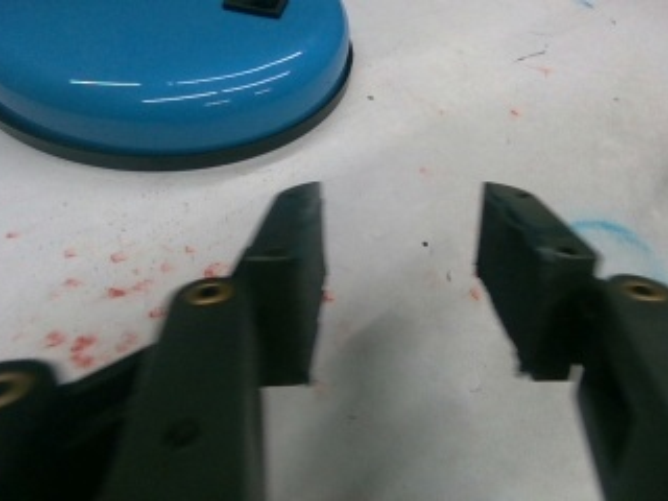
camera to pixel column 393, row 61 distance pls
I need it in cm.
20.5

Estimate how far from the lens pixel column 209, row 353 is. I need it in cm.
6.4

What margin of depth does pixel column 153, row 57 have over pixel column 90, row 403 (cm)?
8.1

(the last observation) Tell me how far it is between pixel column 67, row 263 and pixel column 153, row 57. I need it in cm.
7.0

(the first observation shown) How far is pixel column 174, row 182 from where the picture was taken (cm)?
15.3

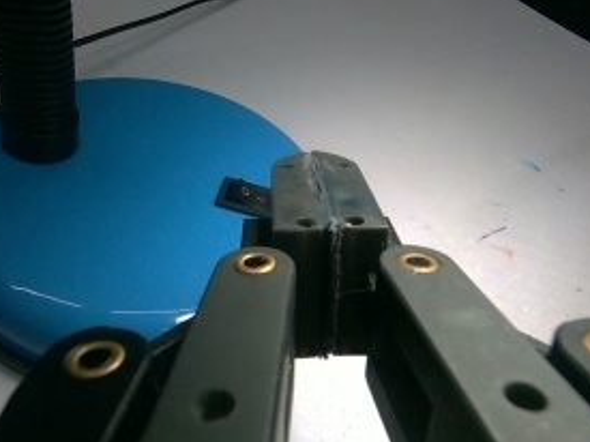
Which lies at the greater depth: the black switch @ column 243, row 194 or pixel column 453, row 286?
black switch @ column 243, row 194

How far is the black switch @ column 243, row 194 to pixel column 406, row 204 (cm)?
9.9

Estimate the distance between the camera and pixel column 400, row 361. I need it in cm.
7.2

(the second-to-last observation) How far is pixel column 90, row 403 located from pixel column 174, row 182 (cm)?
9.7

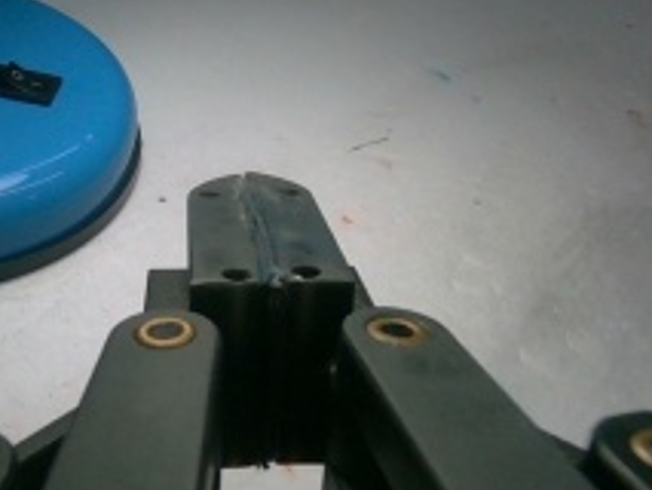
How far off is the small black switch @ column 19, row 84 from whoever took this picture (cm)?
18.8

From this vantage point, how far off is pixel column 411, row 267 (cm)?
22.6

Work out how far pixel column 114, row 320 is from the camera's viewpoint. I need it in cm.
17.1

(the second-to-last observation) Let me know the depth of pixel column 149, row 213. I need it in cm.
15.5

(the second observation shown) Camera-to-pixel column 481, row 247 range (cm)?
22.8

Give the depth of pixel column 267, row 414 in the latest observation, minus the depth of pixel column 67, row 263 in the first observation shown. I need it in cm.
-4.5

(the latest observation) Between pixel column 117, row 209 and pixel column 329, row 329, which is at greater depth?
pixel column 117, row 209

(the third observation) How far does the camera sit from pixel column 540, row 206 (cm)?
27.8

